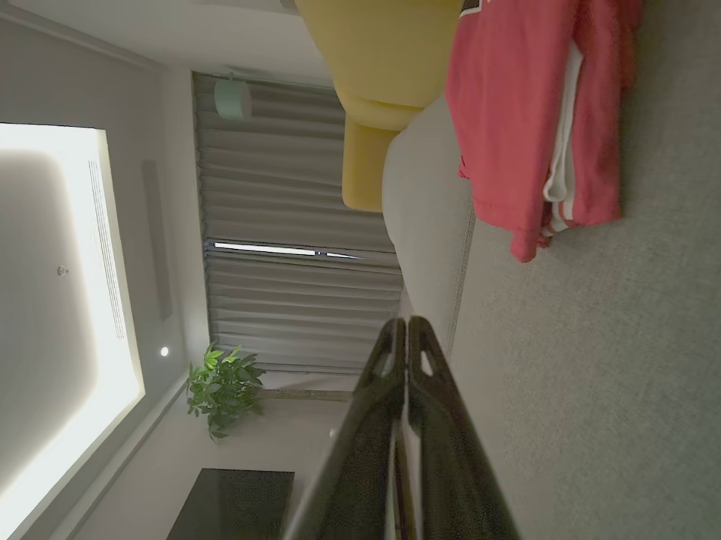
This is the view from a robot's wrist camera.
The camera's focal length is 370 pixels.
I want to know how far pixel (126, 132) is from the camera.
300 cm

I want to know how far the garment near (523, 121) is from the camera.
20 cm

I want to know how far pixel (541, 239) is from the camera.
21 cm

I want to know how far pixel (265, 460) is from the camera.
305 cm

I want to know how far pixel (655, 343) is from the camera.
13 cm

